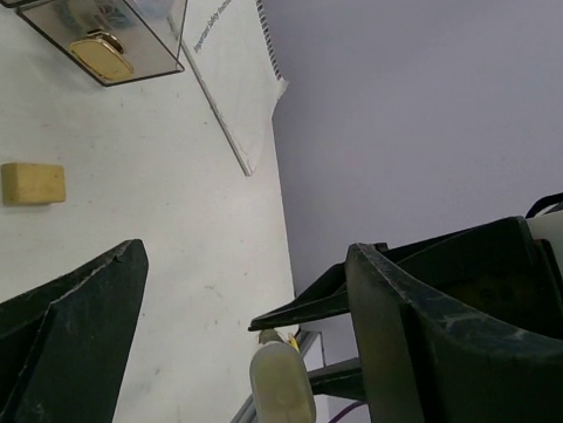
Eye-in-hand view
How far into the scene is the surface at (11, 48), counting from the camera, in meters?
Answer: 0.247 m
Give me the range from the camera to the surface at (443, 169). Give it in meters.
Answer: 0.643 m
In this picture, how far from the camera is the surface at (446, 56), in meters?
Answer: 0.615 m
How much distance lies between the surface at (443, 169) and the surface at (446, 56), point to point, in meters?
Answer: 0.150 m
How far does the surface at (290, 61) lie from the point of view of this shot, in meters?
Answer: 0.673 m
